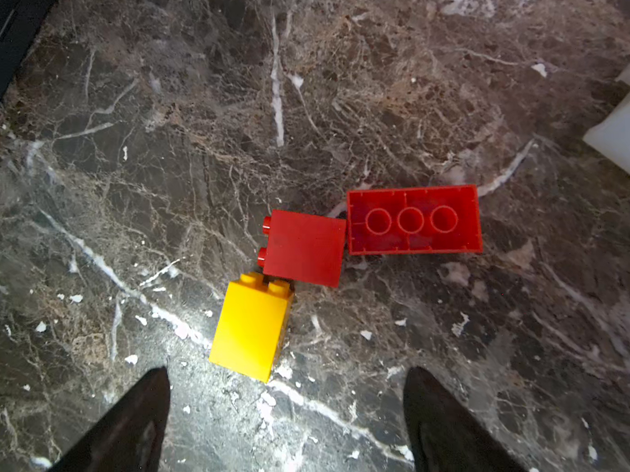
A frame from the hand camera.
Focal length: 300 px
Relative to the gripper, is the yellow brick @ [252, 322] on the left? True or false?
True
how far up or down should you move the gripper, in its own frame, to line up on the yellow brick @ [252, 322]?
Down by 3 cm
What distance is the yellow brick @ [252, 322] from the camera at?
15 cm
